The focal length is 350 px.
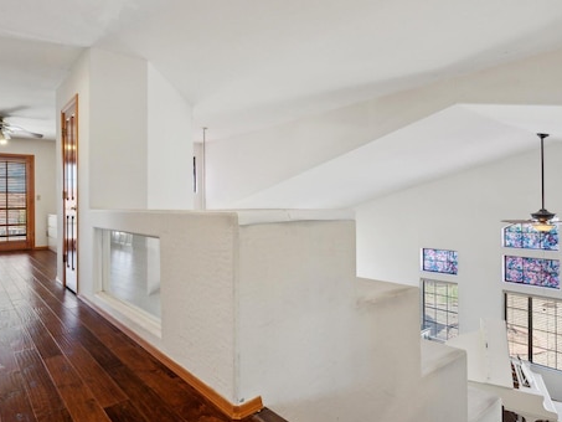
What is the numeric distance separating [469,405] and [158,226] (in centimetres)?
329

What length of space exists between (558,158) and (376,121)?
5000mm

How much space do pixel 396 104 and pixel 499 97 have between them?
40.9 inches

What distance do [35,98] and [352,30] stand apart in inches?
158

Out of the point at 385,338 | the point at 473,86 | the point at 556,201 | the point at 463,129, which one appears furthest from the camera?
the point at 556,201

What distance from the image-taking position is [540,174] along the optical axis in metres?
7.76

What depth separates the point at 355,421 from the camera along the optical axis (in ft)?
6.79

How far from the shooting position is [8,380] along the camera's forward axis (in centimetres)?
161

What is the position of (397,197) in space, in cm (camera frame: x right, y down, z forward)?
(299, -36, 969)

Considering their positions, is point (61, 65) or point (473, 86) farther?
point (473, 86)

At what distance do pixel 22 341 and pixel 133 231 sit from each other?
94 cm

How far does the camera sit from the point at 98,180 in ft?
9.66

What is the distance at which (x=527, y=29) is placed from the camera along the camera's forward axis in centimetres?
287

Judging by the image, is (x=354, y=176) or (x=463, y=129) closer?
(x=463, y=129)

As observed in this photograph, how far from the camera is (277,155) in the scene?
5.99 m

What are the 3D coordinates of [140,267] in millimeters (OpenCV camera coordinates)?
(-926, 370, 2245)

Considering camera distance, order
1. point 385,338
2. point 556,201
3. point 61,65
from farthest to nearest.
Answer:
point 556,201, point 61,65, point 385,338

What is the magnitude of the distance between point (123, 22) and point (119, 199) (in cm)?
147

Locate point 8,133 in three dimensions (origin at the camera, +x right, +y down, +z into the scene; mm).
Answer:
(-4385, -1243, 5143)

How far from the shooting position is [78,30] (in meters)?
2.58

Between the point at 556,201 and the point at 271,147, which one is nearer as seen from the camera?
the point at 271,147

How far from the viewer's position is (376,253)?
33.2 ft

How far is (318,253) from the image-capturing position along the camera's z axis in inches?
70.9
